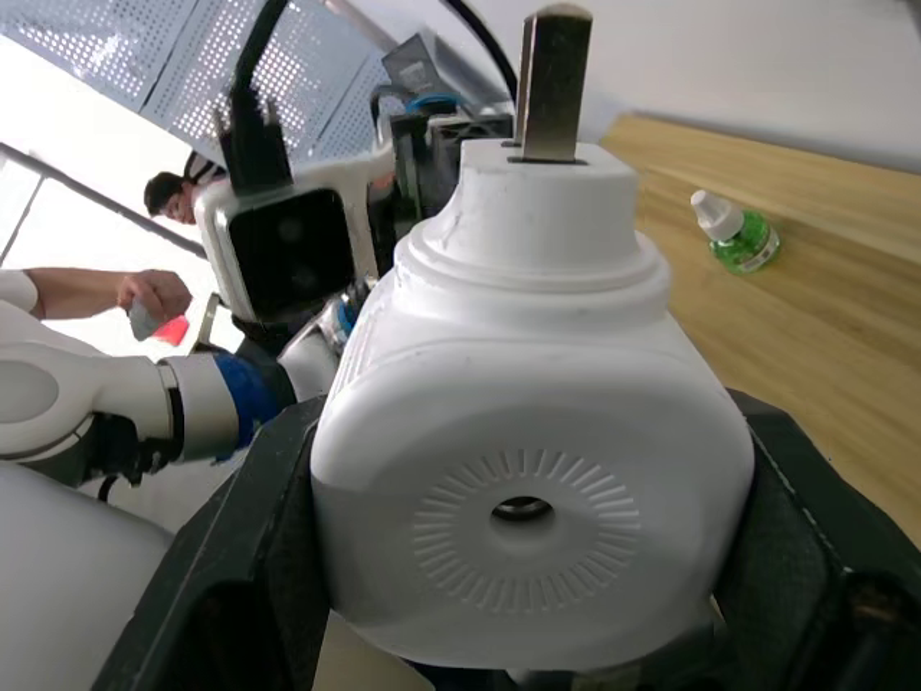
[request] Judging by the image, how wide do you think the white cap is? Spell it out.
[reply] Three centimetres.
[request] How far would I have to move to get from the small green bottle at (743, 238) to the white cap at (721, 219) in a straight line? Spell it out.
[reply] Three centimetres.
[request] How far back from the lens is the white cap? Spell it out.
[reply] Forty-five centimetres.
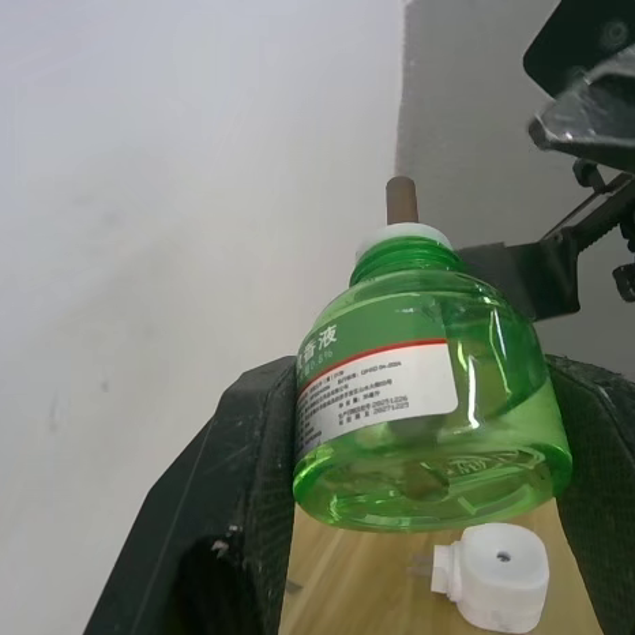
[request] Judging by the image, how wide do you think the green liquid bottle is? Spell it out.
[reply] Four centimetres.
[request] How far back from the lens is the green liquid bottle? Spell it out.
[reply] Seven centimetres.
